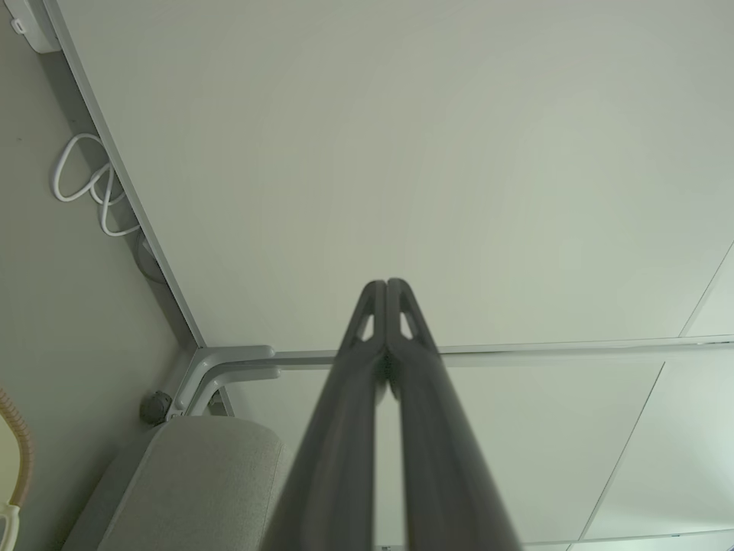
which farther the point at (63,447) or the point at (583,381):
The point at (583,381)
the point at (287,401) distance from viewpoint:
41.2 inches
further back: the point at (707,432) or the point at (632,520):
The point at (632,520)
